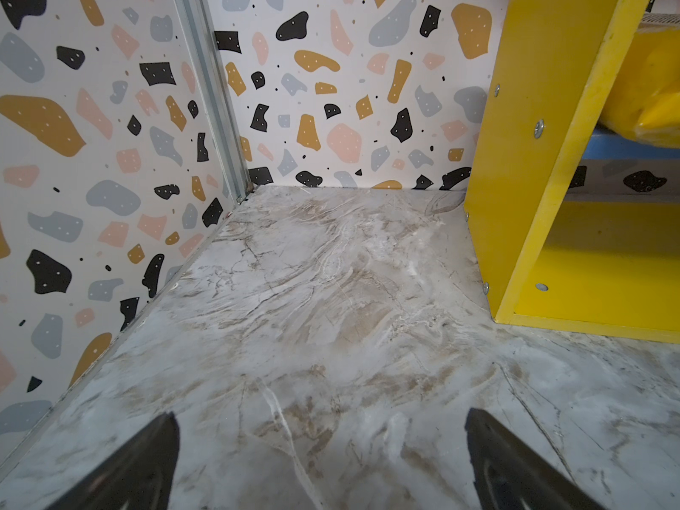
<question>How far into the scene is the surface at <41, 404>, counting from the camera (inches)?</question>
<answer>9.7 inches</answer>
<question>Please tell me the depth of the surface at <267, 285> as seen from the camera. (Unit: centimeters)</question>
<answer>30.4 centimeters</answer>
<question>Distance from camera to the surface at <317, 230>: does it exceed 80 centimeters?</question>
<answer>No</answer>
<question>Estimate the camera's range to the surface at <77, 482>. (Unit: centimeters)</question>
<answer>16.8 centimeters</answer>
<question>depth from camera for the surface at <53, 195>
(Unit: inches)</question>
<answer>10.1 inches</answer>
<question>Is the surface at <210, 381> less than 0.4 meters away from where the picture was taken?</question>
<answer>Yes</answer>
